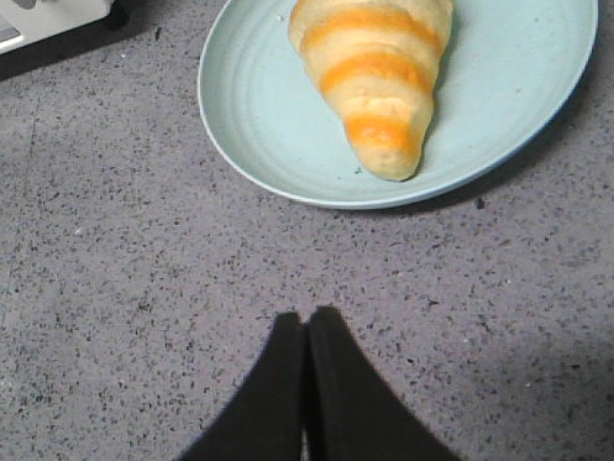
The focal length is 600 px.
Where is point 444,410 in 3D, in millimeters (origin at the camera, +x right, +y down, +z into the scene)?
(52, 68, 234)

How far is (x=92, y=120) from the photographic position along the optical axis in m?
0.377

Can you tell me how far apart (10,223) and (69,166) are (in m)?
0.046

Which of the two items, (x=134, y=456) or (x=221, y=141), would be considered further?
(x=221, y=141)

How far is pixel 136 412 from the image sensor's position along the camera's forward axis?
10.87 inches

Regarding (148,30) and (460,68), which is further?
(148,30)

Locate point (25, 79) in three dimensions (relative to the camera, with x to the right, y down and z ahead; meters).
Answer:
(-0.196, -0.105, 0.420)

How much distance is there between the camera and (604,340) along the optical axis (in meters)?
0.226

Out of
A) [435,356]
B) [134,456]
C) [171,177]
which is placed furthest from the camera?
[171,177]

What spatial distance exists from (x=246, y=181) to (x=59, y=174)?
0.126 m

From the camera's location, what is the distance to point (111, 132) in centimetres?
36.7

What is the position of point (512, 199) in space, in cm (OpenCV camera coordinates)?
(8.9, -1.3, 26.2)

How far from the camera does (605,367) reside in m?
0.222

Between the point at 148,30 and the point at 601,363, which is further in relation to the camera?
the point at 148,30

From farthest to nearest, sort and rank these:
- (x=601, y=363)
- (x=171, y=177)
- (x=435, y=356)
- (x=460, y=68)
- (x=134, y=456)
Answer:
(x=171, y=177)
(x=460, y=68)
(x=134, y=456)
(x=435, y=356)
(x=601, y=363)

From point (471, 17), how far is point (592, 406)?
19.6 centimetres

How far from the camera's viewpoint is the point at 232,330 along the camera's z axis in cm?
27.9

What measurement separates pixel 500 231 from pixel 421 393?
75mm

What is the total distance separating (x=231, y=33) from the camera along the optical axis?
346 mm

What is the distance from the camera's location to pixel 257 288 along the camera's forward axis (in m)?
0.284

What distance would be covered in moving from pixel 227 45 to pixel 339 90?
96 mm

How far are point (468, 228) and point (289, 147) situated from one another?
103mm

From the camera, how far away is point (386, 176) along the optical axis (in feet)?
0.902
